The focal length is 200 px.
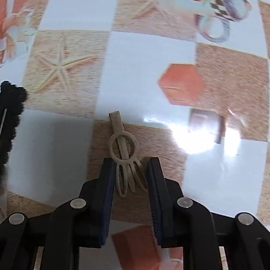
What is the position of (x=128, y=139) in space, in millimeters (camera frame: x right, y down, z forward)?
(-4, 3, 131)

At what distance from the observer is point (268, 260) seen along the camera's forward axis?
4.8cm

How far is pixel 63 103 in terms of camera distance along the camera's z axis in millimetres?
134

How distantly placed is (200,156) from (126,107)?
0.059 m

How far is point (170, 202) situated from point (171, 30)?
11.9cm

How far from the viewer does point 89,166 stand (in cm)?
13.2

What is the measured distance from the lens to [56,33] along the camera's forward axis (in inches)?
5.40

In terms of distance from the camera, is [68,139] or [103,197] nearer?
[103,197]

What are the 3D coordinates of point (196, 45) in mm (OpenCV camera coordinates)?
(45, -65, 134)

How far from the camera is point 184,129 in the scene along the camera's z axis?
13.2 centimetres

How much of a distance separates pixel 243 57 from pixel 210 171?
90 mm

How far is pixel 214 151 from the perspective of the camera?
130mm

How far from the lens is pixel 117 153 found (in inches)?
5.19

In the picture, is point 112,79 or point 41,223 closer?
point 41,223

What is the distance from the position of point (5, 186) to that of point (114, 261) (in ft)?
0.329

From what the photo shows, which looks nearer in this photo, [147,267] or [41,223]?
[41,223]

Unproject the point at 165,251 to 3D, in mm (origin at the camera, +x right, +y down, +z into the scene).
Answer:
(22, 84, 128)

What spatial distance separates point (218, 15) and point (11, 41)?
0.178 meters

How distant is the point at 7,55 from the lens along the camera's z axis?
138 mm

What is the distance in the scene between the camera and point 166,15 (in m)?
0.135

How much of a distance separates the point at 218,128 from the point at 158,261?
104 mm
